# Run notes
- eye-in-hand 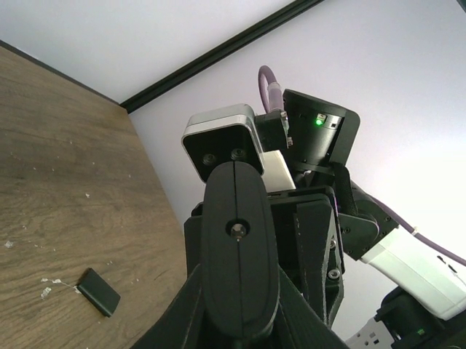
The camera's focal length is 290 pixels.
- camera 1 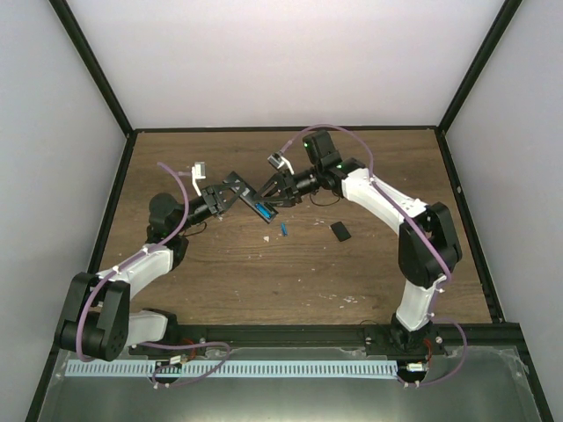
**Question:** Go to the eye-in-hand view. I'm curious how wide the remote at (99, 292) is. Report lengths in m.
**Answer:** About 0.036 m

